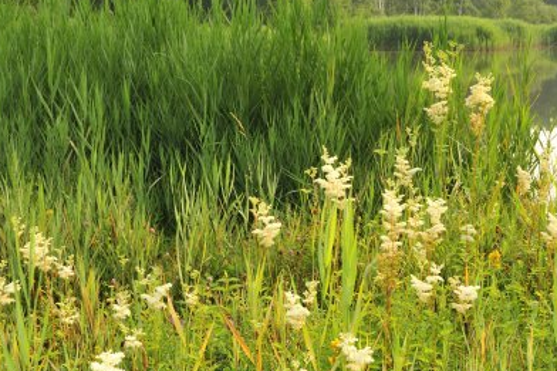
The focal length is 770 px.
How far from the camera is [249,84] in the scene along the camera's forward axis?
5626 mm

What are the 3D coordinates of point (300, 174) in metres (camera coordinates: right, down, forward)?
(0.15, -0.08, 5.21)

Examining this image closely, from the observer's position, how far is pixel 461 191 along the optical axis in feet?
15.5

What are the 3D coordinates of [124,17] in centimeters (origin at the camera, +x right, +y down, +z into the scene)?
(-128, -140, 661)

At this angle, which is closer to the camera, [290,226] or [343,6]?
[290,226]

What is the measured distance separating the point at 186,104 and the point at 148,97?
1.56 feet

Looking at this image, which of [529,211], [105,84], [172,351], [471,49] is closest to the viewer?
[172,351]

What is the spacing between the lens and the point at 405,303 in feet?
9.39

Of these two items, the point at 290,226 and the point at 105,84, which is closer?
the point at 290,226

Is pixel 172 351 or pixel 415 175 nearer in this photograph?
pixel 172 351

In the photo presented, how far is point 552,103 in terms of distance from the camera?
2159 centimetres

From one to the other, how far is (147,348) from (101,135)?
8.78 feet

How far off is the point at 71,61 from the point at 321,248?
3.78 m

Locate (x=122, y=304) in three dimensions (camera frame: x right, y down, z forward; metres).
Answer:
(-0.59, 0.45, 2.98)

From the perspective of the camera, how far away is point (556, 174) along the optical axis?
14.1ft

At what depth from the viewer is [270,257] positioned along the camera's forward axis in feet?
12.7

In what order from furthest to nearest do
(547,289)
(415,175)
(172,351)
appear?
(415,175) > (547,289) > (172,351)

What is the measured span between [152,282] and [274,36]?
3.02m

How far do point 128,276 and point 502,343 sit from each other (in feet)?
7.29

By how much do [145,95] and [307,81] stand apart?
3.99 feet

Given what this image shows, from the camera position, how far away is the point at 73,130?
5.53m

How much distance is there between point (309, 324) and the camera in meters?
2.72

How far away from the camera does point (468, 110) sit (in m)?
5.37
